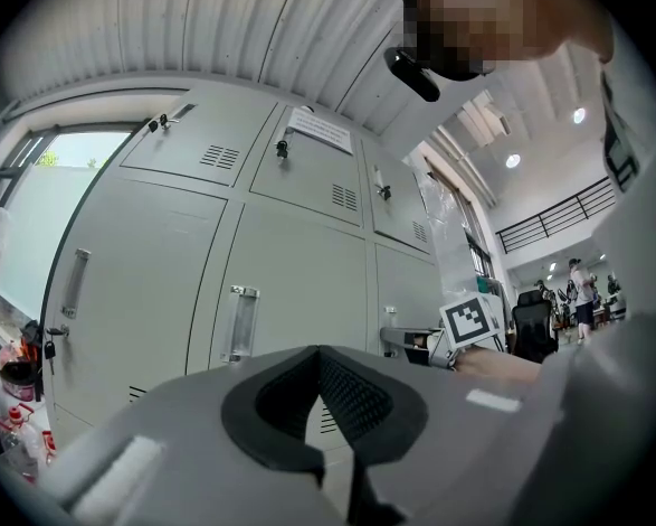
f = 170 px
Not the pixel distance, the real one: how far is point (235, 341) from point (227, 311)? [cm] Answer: 4
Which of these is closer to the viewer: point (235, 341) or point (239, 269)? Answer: point (235, 341)
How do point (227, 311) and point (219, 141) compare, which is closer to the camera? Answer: point (227, 311)
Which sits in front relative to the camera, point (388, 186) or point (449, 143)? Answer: point (388, 186)
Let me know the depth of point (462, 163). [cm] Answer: 381
